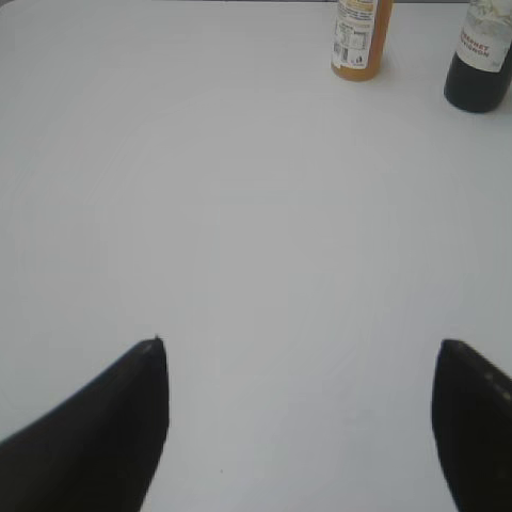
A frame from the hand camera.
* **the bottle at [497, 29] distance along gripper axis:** 15.0in.
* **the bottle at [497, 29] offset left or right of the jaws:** Right by 6.7in.
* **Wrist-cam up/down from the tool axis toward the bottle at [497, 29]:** Up.
